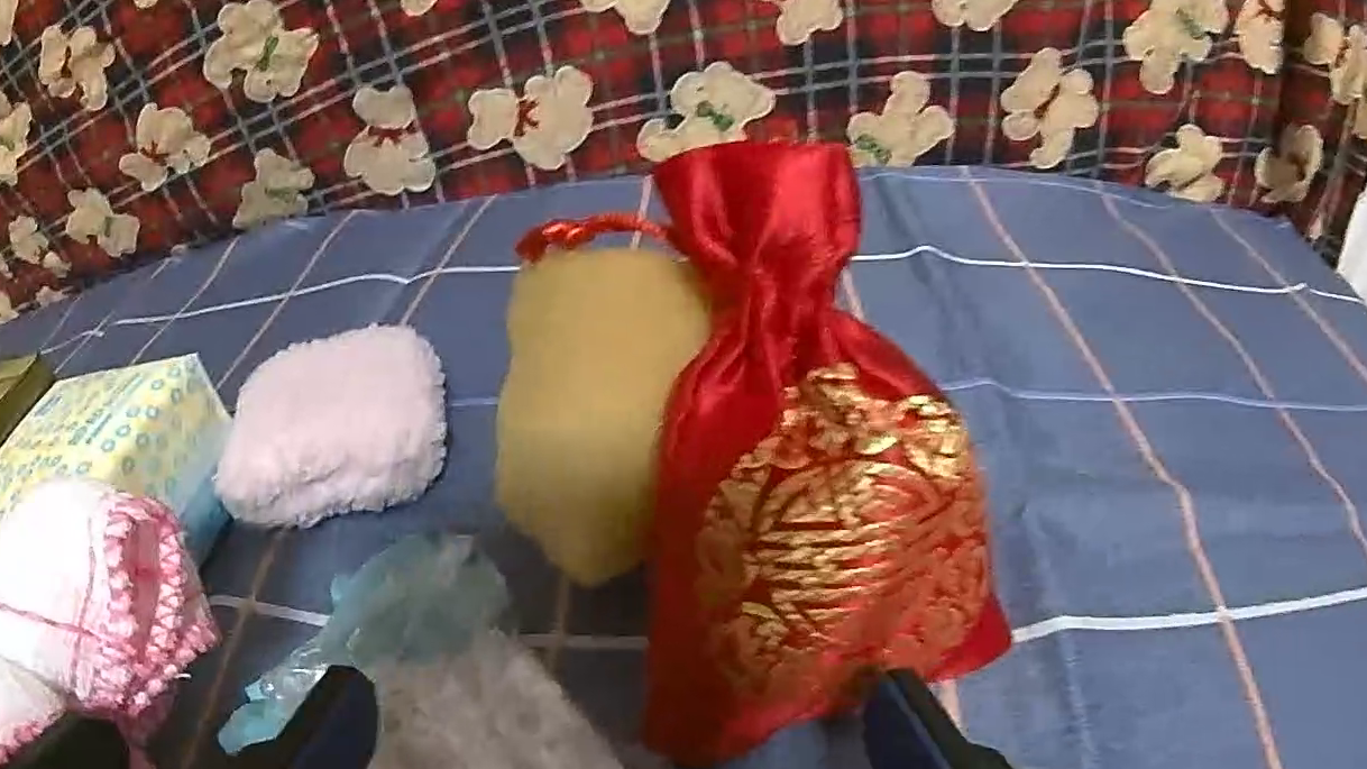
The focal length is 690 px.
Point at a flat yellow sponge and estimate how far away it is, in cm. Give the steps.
Position in the image: (588, 410)
Endpoints: (582, 585), (616, 249)
Apparent size = √((616 - 582)² + (585 - 249)²) = 338 px
Real size ≈ 6.9 cm
Distance = focal length × real size / apparent size = 690 × 6.9 / 338 = 14.1 cm
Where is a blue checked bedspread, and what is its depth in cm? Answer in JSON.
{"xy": [1116, 432], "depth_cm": 17.8}
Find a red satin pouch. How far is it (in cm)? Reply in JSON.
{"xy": [807, 488], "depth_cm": 11.0}
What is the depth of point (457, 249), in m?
0.317
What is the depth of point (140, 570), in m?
0.100
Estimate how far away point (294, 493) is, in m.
0.176
